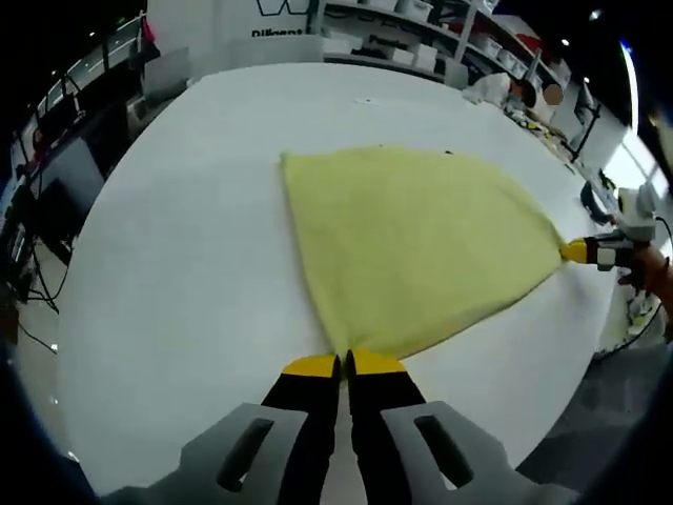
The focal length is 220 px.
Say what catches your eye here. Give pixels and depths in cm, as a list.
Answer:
- yellow cloth (410,247): 16.6 cm
- white table (179,263): 14.1 cm

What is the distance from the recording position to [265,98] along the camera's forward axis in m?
0.346

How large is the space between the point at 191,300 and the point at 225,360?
5.0cm

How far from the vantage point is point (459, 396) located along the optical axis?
0.113 metres

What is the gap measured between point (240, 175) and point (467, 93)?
113.2cm

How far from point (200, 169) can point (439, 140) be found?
1.172 ft

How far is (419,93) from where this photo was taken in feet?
1.747

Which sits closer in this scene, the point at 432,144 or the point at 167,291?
the point at 167,291

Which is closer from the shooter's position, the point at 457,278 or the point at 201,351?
the point at 201,351

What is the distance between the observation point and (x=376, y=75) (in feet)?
2.018

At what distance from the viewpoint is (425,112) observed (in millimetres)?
405

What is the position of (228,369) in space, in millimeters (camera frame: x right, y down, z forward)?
(-68, 70, 109)

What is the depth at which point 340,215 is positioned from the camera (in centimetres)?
17.6

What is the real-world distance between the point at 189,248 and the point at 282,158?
0.447ft

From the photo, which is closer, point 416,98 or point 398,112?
point 398,112

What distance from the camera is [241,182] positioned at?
197mm

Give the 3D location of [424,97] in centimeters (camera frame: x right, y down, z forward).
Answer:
(24.5, -46.3, 51.1)

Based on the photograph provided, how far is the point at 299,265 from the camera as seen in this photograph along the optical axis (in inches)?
6.12
